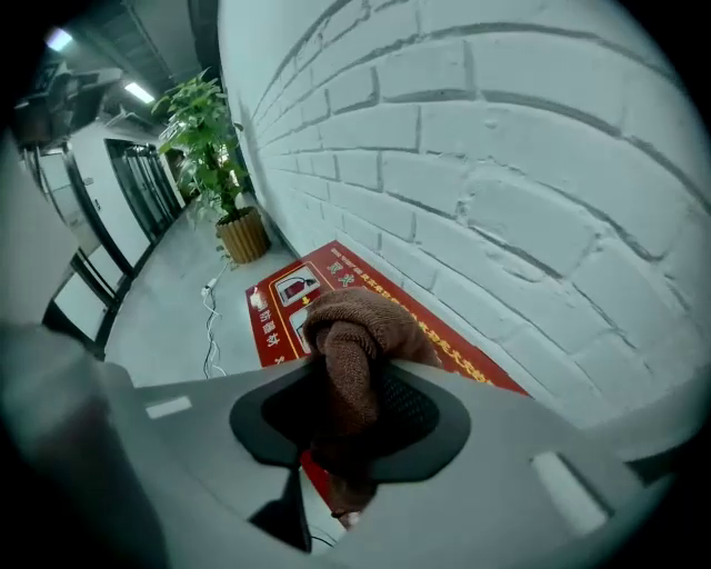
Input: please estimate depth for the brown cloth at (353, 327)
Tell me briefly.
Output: 0.098 metres or so.
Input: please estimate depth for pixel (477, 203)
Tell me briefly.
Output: 0.128 metres or so.
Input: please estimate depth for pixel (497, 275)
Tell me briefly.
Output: 0.142 metres or so.
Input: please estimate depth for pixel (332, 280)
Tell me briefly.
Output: 0.231 metres or so.
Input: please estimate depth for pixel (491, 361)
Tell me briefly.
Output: 0.124 metres or so.
